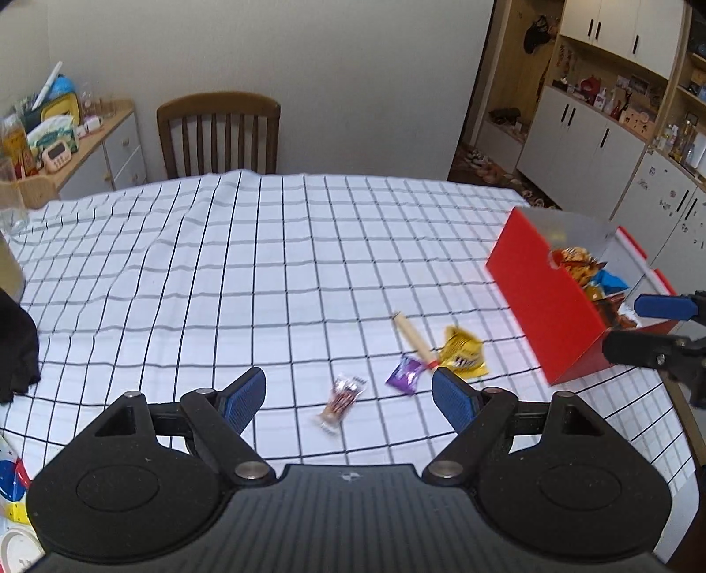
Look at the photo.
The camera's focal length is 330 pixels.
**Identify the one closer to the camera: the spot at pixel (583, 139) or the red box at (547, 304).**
red box at (547, 304)

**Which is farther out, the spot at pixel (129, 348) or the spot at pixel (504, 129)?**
spot at pixel (504, 129)

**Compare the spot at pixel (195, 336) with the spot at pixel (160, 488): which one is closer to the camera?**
spot at pixel (160, 488)

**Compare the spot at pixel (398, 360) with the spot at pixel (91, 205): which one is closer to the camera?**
spot at pixel (398, 360)

